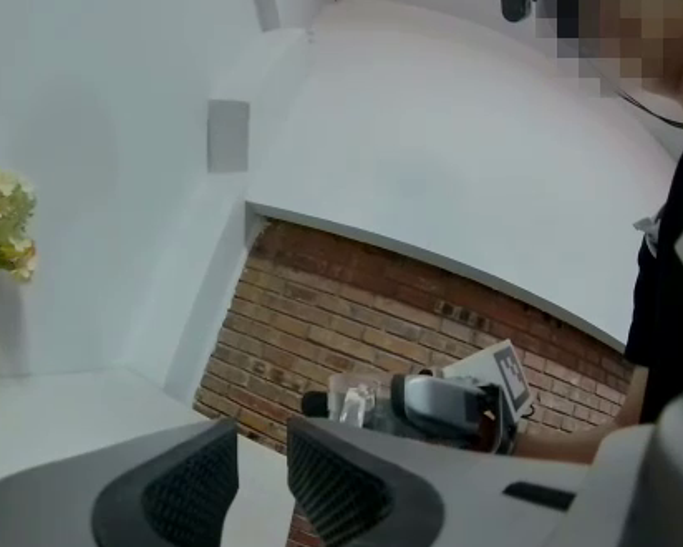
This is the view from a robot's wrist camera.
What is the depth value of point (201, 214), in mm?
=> Approximately 685mm.
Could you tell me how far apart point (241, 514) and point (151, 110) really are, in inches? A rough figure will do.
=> Around 34in, point to point.
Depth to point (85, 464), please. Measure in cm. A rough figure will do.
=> Around 4cm.
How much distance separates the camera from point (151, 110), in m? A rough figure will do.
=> Close to 0.43m.
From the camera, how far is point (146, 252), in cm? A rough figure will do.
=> 55cm, roughly.
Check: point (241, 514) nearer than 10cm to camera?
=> no
